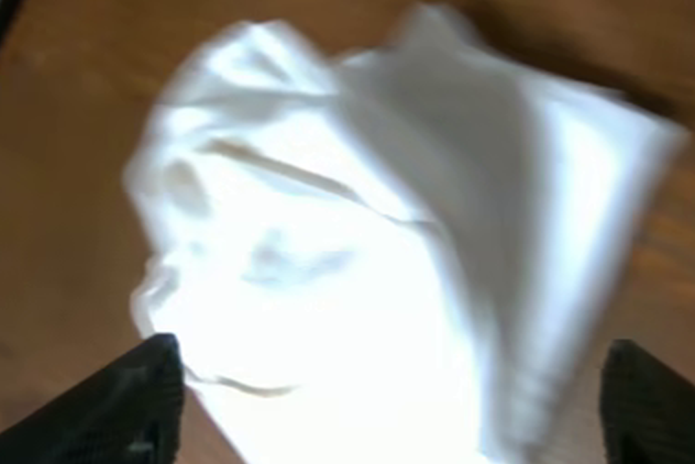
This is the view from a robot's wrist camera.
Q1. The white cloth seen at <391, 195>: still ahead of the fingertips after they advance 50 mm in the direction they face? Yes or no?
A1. Yes.

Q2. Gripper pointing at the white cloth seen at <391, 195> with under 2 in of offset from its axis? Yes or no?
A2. Yes.

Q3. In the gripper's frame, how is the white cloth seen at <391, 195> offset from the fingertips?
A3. Left 1 mm, down 25 mm, forward 117 mm.

